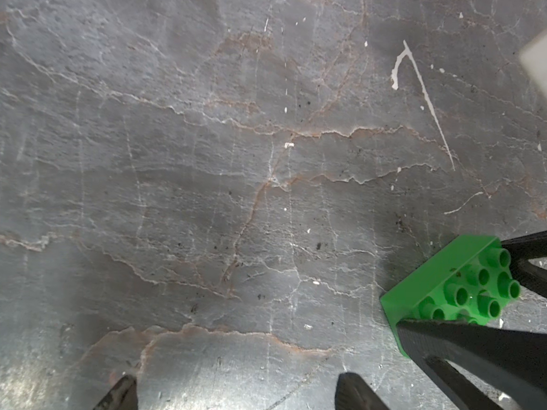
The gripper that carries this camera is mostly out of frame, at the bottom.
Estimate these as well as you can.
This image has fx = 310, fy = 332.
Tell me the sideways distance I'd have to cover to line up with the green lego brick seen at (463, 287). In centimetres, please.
right 10 cm

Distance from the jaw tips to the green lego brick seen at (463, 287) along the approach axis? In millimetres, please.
about 55 mm

